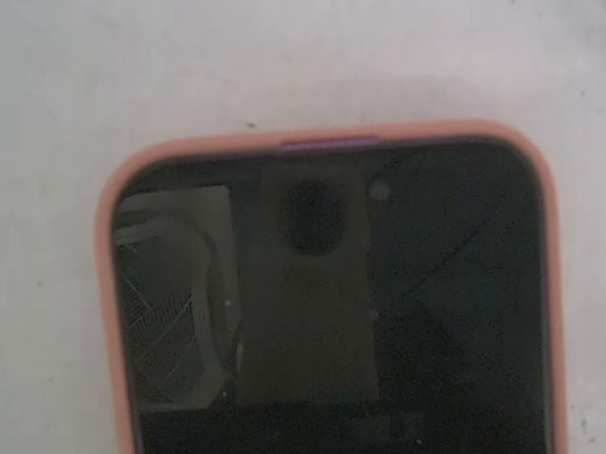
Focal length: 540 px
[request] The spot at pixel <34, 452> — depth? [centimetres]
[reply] 9.4 centimetres
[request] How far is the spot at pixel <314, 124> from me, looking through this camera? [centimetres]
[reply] 9.3 centimetres
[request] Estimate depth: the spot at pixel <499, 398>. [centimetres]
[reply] 8.6 centimetres
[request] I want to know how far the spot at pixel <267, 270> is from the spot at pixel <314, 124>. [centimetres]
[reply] 2.5 centimetres
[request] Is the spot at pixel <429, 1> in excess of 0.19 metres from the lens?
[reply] no
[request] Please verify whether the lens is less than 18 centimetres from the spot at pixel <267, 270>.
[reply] yes
